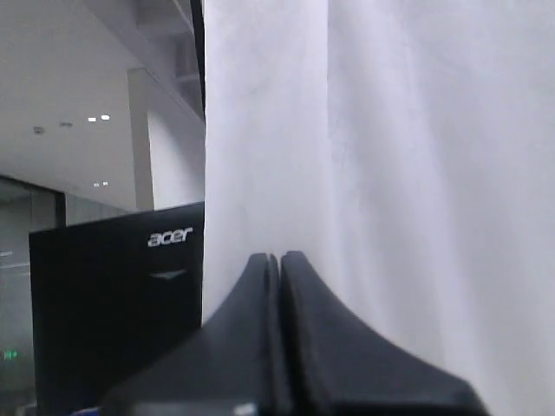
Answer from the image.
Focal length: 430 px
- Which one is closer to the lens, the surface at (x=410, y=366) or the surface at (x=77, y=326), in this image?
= surface at (x=410, y=366)
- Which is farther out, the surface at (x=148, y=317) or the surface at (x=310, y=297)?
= surface at (x=148, y=317)
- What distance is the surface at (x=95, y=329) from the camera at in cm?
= 68.3
